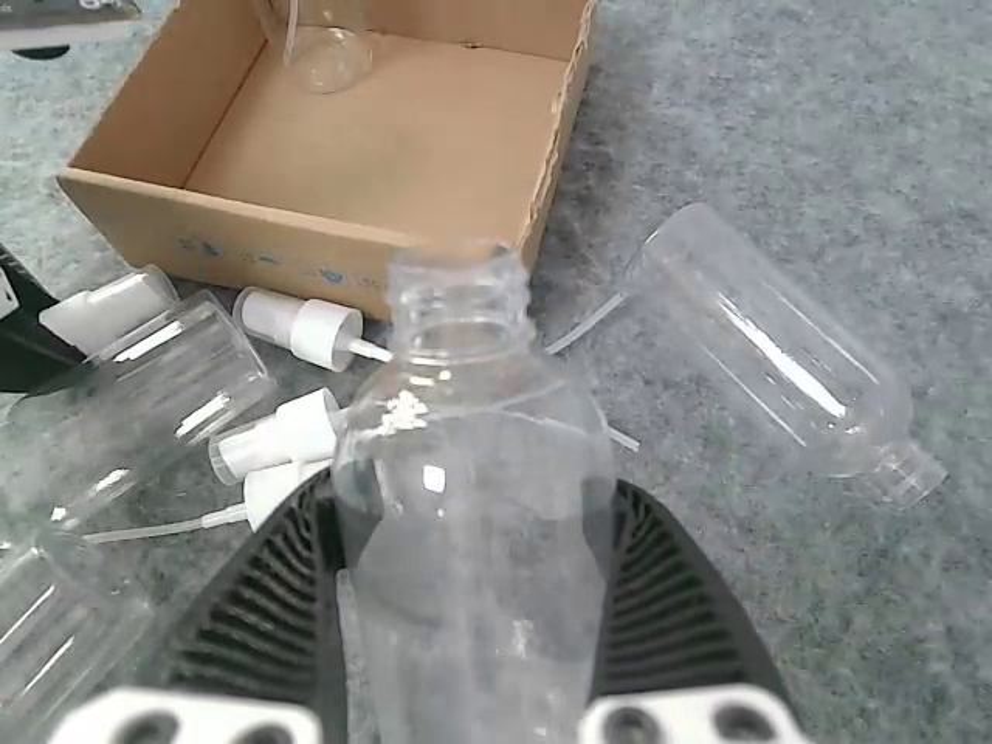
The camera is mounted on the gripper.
Left/right direction to push the bottle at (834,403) to the brown cardboard box at (222,174): left.
Vertical direction of the brown cardboard box at (222,174) from the bottle in the frame: up
